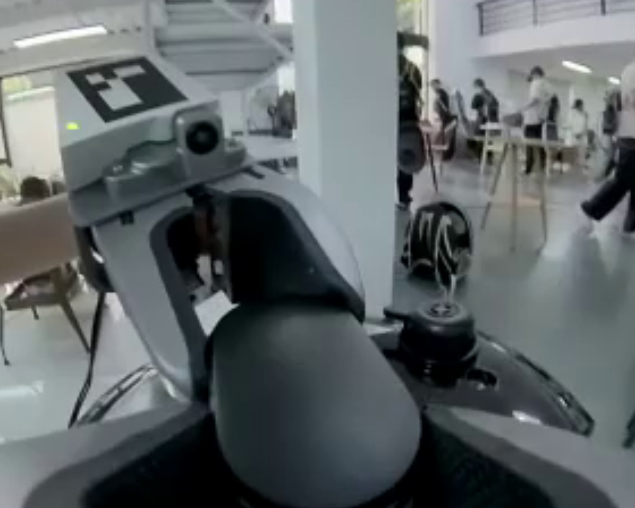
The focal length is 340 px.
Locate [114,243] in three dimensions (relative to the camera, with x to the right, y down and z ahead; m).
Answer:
(-0.091, -0.004, 0.141)

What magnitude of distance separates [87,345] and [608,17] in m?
7.46

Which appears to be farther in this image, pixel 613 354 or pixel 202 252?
pixel 613 354

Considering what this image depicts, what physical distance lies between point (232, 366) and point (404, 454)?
0.06 meters

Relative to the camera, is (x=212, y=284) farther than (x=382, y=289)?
No

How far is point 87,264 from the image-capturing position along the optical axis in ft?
0.55

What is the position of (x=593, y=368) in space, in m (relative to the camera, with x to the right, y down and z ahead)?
(1.158, 0.490, 1.175)

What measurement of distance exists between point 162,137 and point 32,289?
7.347ft

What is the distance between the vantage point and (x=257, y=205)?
181 mm

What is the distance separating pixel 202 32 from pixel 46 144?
5.59 m

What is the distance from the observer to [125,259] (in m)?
0.14

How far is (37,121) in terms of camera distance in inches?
175.84

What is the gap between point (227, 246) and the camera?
0.20 meters

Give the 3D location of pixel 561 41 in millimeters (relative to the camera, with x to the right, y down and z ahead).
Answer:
(4228, -3656, 4574)

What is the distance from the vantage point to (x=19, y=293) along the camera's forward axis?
164.8cm

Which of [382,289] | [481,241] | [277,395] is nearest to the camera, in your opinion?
[277,395]

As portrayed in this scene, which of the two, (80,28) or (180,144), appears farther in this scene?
(80,28)

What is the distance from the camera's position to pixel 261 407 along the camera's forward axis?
88mm

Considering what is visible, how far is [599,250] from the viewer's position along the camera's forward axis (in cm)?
215.7

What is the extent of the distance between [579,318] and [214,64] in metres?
2.25

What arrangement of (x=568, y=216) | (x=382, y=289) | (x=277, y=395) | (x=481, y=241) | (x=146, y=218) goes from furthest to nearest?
(x=568, y=216)
(x=481, y=241)
(x=382, y=289)
(x=146, y=218)
(x=277, y=395)

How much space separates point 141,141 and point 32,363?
2.17 metres

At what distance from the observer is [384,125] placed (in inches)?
36.69
